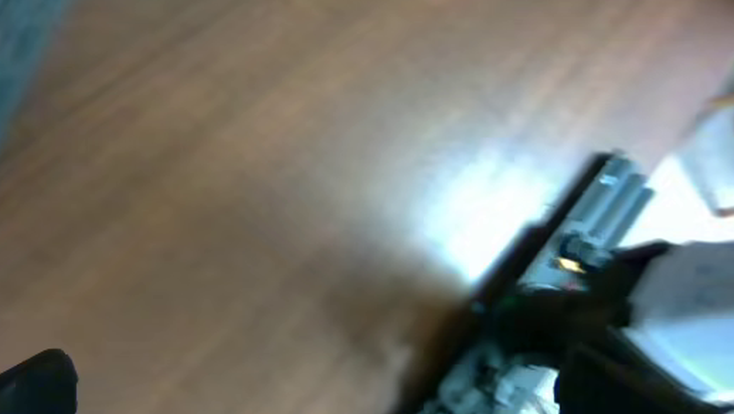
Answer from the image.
- Please report the distance between the lens and the surface at (x=295, y=325). [inches] Answer in JSON.
- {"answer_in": 13.8}
- What is the depth value of the surface at (x=342, y=223), in inches? Answer in JSON.
- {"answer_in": 14.8}
- i need the depth for the surface at (x=390, y=43)
[inches] Answer in JSON.
- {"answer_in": 16.4}
- Can you estimate how far the surface at (x=174, y=196) is from the surface at (x=173, y=213), in inches? Answer in JSON.
- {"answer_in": 0.5}
- Where along the depth axis is the surface at (x=296, y=99), counting from the camera, in inches? Answer in JSON.
- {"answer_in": 14.9}
- the depth at the surface at (x=173, y=213), in inches? Answer in JSON.
- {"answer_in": 13.1}
- Range to the surface at (x=174, y=196), in inches? Answer in JSON.
- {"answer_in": 13.2}
- I'd like the distance from the camera to the surface at (x=462, y=238). [inches] Answer in JSON.
- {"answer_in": 16.2}
